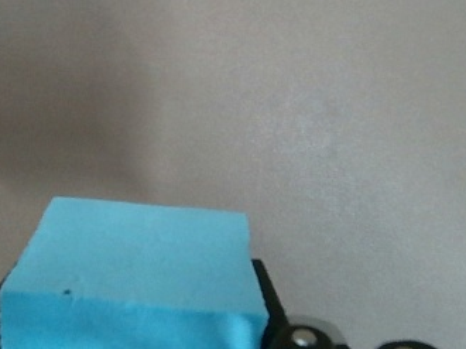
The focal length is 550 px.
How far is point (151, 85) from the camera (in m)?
0.245
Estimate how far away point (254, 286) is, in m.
0.133
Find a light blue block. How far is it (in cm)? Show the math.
Pixel: (132, 307)
Edge pixels: (0, 312), (266, 312)
Size in the image = 266 - 0 = 266 px
True size ~ 5.8 cm
Depth = focal length * true size / size in the image = 550 * 5.8 / 266 = 12.0 cm
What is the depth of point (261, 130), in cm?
25.3
